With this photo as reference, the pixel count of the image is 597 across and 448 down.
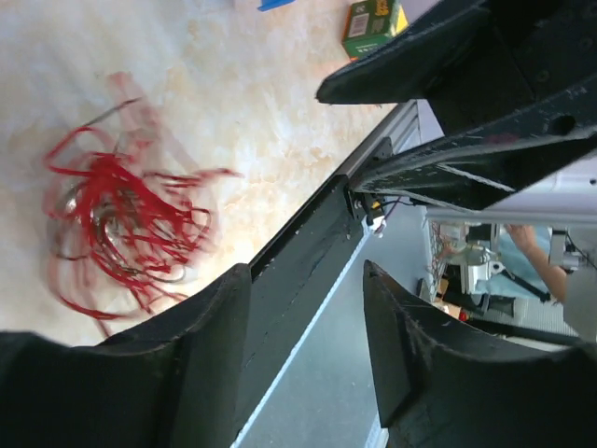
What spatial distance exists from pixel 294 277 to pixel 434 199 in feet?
0.884

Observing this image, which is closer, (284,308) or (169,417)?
(169,417)

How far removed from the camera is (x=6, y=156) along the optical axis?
7.49 inches

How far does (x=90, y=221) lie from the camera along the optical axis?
0.750 ft

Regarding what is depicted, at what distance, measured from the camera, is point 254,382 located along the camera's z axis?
14.61 inches

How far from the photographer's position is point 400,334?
87mm

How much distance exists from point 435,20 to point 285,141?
25.8 cm

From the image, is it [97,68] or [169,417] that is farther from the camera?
[97,68]

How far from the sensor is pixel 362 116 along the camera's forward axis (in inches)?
22.73

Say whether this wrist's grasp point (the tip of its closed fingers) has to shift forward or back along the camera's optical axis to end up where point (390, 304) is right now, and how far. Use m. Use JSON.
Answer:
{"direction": "back", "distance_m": 0.051}

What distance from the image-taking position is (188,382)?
2.88 inches

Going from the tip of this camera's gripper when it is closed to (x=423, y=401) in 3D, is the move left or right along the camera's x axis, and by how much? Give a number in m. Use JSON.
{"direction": "right", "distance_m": 0.023}

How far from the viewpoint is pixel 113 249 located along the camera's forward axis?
0.795ft

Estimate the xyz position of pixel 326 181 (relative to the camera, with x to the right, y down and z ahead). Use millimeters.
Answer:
(31, -58, 496)

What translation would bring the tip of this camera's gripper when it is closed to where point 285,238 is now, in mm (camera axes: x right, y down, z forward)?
(-21, -3, 271)

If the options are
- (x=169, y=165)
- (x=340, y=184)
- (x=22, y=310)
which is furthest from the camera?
(x=340, y=184)

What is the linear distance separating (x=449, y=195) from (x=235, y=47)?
0.246 meters

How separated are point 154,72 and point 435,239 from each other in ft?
3.008

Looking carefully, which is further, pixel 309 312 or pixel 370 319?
pixel 309 312

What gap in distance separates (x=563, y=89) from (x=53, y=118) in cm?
26.1

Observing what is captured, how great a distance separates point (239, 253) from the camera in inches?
13.82

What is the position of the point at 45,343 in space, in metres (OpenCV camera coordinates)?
(-0.028, 0.013, 0.039)

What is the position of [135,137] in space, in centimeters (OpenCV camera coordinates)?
(-11.7, -6.1, 25.2)

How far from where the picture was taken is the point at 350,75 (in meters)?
0.167

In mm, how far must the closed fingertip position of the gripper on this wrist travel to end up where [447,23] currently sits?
124

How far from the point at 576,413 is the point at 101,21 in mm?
286

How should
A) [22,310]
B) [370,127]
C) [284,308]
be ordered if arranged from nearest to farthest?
1. [22,310]
2. [284,308]
3. [370,127]
